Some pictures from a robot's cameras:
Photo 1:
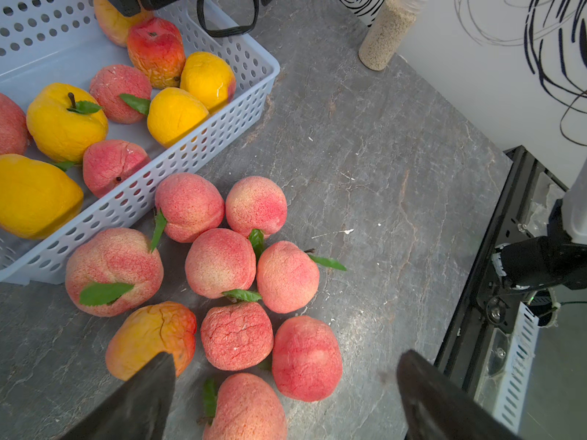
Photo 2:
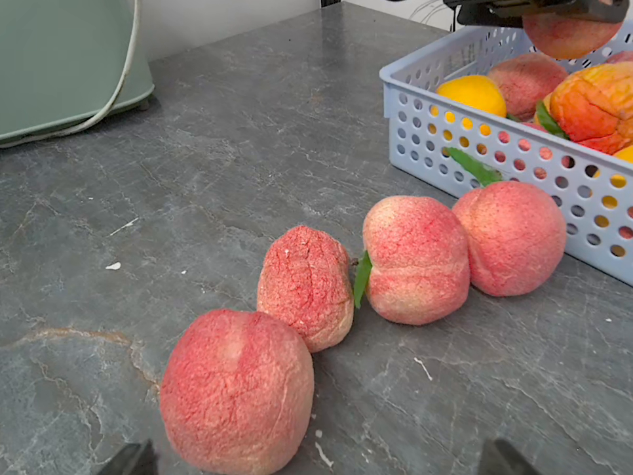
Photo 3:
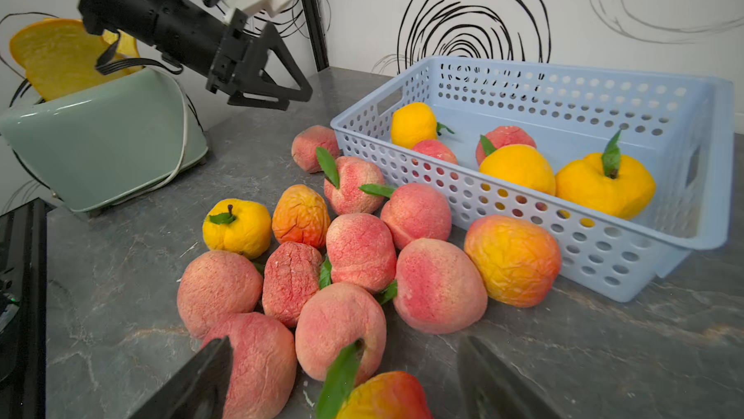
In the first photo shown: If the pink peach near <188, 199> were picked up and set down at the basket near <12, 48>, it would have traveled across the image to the left.
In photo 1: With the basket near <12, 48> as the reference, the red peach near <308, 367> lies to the right in the picture.
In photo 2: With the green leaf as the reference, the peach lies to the left in the picture.
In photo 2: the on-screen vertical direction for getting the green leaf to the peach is down
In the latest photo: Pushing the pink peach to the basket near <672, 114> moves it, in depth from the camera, farther
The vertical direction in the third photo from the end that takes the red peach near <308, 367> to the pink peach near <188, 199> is up.
